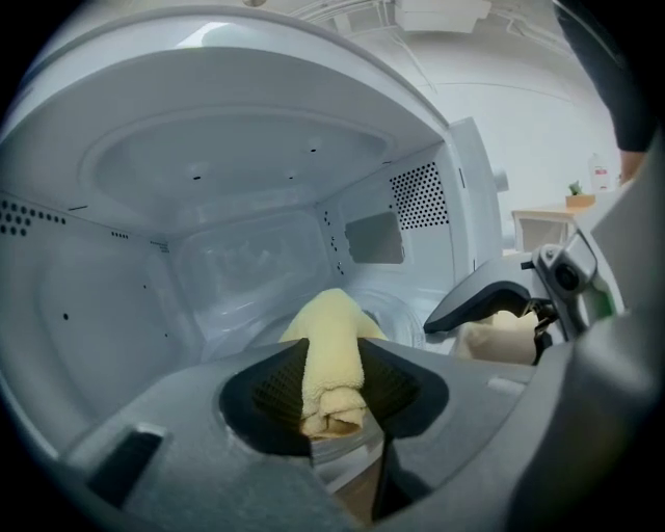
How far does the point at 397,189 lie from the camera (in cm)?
16.4

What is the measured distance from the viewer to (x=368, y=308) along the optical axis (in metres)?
0.201

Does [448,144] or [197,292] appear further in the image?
[197,292]

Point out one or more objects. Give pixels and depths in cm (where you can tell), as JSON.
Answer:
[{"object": "rolled yellow cloth", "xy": [330, 353], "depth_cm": 8.2}, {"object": "small green plant", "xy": [574, 191]}]

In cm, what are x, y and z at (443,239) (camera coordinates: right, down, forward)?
(11.5, -2.6, 14.2)

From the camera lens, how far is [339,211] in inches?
10.13

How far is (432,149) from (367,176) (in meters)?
0.089

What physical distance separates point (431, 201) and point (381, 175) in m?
0.069

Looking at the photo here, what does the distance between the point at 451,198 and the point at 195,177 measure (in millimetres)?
237

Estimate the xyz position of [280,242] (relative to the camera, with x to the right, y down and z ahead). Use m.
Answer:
(-0.096, -0.040, 0.280)

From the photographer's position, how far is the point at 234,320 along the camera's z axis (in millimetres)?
234

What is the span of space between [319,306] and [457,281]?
148mm

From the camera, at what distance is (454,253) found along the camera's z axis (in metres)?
0.137

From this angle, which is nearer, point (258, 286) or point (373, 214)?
point (373, 214)

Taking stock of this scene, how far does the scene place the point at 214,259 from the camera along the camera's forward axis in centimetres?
21.6

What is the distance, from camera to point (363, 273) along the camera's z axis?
259mm

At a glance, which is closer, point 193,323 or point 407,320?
point 407,320

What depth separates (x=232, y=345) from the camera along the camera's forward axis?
180 mm
